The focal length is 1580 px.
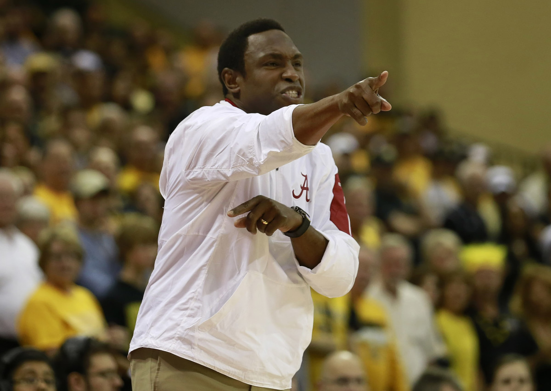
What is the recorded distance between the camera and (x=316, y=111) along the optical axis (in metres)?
3.83

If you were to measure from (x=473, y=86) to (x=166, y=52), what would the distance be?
562 centimetres

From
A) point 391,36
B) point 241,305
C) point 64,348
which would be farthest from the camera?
point 391,36

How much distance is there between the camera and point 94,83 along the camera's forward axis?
15289 mm

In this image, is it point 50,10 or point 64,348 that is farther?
point 50,10

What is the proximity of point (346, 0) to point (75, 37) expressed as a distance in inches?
350

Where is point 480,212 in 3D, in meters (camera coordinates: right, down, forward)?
(2.12, 0.18, 16.28)

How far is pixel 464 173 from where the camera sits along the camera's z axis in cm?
1658

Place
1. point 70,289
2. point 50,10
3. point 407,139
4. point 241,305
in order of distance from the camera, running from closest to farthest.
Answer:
point 241,305 → point 70,289 → point 407,139 → point 50,10

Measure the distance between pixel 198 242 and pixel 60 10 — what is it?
1525cm

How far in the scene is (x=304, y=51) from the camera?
85.8 feet

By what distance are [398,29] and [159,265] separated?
855 inches

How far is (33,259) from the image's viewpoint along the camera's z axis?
9.50 m

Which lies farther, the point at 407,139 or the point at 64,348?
the point at 407,139

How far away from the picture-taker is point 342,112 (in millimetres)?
3768

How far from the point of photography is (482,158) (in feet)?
65.6

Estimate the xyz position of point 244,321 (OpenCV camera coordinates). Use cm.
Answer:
(-8, 34, 425)

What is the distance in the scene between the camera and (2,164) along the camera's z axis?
11117mm

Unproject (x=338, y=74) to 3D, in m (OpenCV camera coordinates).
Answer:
(1.02, -1.98, 25.70)

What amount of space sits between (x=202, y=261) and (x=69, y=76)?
1154 centimetres

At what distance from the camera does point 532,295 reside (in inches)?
486

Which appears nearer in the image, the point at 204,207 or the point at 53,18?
the point at 204,207

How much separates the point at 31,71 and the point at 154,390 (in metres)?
11.2
